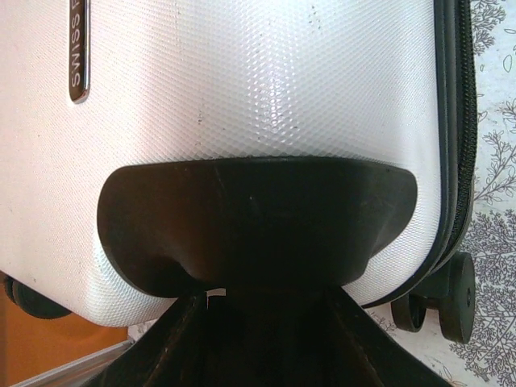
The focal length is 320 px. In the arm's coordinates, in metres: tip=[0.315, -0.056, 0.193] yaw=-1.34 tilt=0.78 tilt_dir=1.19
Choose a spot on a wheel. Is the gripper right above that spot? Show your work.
Wheel: pixel (457, 305)
Where the gripper would land: (263, 301)
Offset right in the image ≈ 0.036 m
Offset up in the image ≈ -0.029 m
Image right, in the arm's axes = (cos(yaw), sin(yaw)) = (cos(-1.34), sin(-1.34)) = (0.229, -0.973)
Image up, in the arm's axes = (-sin(yaw), cos(yaw)) = (0.973, 0.229)
Move = offset right × image right + offset up × image up = 0.036 × (0.229, -0.973) + (-0.029) × (0.973, 0.229) = (-0.020, -0.042) m
Goal = tip + move = (0.315, -0.056) + (-0.020, -0.042) = (0.295, -0.098) m
Distance to move = √((-0.020)² + (-0.042)²) = 0.047 m
Lined up (within 0.02 m)? 0.047 ≥ 0.02, so no
